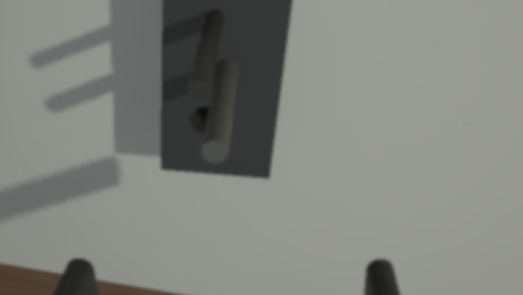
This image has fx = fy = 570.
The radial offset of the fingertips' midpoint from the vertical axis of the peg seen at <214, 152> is 18mm.
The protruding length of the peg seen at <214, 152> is 41mm.
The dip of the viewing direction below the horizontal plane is 56 degrees.
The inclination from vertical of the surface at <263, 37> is 90 degrees.
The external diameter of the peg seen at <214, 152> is 6mm.
